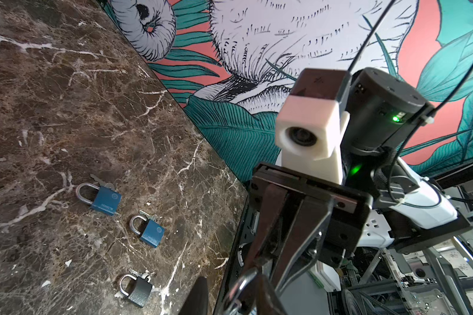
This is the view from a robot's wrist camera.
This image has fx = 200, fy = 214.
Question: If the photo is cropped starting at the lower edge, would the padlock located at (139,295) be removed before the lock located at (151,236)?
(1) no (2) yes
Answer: (2)

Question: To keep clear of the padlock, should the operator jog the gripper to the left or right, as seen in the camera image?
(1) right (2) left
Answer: (1)

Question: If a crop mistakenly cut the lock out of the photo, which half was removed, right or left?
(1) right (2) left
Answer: (2)

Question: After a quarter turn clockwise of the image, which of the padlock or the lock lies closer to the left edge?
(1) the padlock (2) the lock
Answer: (1)

